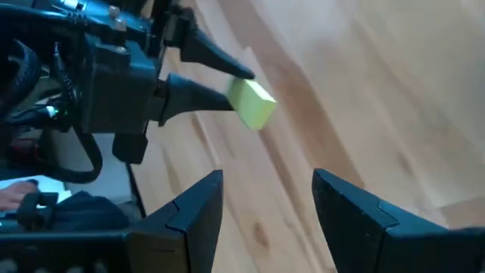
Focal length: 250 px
(1) what's the in-plane offset to the light green bar block at (253, 102) from the tool tip's line
Reply in plain English.
Solution: 0.5cm to the left and 0.8cm up to line up with the light green bar block at (253, 102).
(2) Is the gripper going to be short of the light green bar block at (253, 102) even after moving 26cm in the direction it points? Reply YES or NO.
Solution: NO
